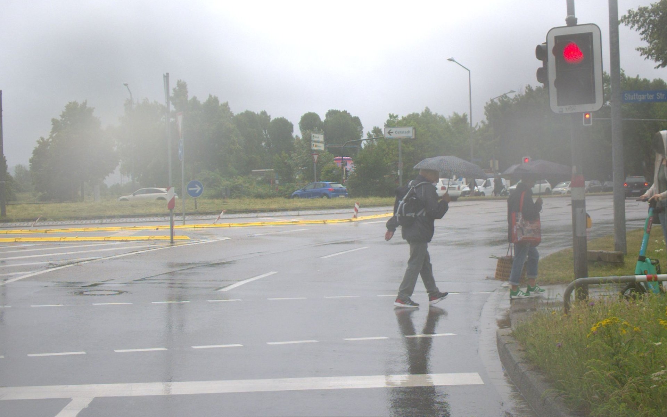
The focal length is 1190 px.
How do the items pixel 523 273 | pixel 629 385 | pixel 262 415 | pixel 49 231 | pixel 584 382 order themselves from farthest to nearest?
pixel 49 231, pixel 523 273, pixel 262 415, pixel 584 382, pixel 629 385

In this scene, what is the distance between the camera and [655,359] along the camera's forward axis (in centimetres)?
658

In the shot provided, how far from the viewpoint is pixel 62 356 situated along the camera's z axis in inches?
403

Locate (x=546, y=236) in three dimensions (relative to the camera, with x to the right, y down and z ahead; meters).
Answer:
(2.62, 0.39, 14.43)

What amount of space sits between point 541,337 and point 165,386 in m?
2.94

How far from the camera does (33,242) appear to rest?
1044 inches

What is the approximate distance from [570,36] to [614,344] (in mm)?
7464

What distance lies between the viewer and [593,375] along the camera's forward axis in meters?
7.02

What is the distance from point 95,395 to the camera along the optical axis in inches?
335

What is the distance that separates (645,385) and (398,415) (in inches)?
288

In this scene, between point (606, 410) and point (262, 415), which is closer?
point (606, 410)

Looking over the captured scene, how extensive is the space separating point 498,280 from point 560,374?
697 centimetres

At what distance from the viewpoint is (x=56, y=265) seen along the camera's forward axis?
2041 cm

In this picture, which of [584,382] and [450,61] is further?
[450,61]

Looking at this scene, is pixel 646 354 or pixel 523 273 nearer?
pixel 646 354

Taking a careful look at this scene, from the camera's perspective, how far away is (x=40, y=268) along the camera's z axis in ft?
63.8

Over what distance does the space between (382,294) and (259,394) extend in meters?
42.7

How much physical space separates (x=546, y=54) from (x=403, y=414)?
14.7 feet

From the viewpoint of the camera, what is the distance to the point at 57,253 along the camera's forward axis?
22871 millimetres

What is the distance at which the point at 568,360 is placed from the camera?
732 centimetres

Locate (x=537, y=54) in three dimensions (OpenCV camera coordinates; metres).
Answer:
(2.41, -1.74, 13.89)

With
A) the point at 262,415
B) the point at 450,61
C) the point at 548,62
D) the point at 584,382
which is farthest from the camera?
the point at 450,61

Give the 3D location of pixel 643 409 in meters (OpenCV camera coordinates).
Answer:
(1.65, 1.07, 6.28)
